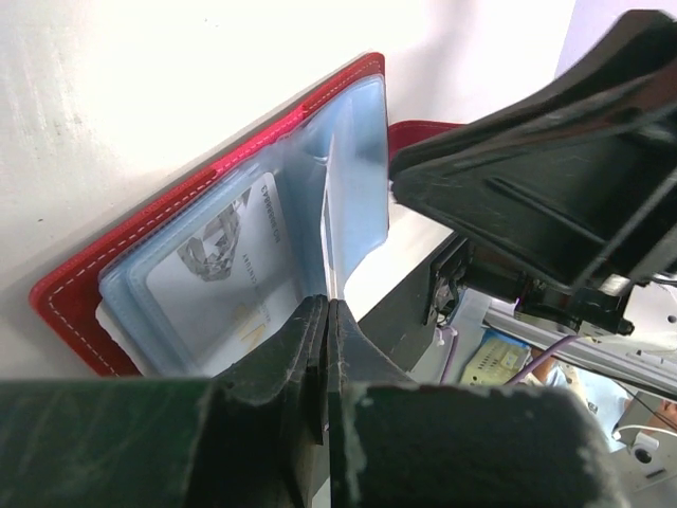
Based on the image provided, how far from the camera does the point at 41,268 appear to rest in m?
0.10

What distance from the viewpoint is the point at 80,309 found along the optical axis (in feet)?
0.34

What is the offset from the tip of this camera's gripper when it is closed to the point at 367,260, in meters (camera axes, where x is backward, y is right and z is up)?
(-0.102, 0.019, 0.015)

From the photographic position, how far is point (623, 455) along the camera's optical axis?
75.1cm

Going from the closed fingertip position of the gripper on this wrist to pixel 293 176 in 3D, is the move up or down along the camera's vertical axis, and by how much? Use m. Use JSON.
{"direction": "up", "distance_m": 0.045}

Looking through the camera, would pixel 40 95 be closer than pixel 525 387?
No

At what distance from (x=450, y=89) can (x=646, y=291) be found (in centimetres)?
24.7

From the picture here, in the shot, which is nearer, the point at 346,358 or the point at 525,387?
the point at 525,387

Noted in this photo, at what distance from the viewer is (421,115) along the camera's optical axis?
0.24m

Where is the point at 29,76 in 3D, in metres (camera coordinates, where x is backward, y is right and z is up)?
(-0.083, -0.063, 0.037)

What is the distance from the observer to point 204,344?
132 millimetres

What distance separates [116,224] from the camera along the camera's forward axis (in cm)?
10.8

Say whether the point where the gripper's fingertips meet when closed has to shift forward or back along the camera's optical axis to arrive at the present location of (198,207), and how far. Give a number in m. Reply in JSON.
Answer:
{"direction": "back", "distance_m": 0.030}

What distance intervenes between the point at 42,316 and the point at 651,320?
0.42 metres

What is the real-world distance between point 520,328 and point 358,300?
57.6cm

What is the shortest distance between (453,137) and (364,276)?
4.31 inches

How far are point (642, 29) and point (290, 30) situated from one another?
0.445 ft

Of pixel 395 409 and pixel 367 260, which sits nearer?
pixel 395 409

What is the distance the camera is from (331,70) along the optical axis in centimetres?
16.2

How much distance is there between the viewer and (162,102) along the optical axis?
4.25 inches

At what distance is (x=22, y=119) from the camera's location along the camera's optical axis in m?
0.08

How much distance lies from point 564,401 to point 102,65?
0.11m

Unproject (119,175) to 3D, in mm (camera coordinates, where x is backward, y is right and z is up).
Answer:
(-105, -57, 21)

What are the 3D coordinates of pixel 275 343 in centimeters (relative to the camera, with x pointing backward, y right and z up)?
(-9.7, -1.6, -2.0)

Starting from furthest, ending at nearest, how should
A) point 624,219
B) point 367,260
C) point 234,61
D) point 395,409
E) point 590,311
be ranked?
point 590,311, point 367,260, point 624,219, point 234,61, point 395,409

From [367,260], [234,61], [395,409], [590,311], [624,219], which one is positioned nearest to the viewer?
[395,409]

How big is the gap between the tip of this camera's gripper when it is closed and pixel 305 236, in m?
0.03
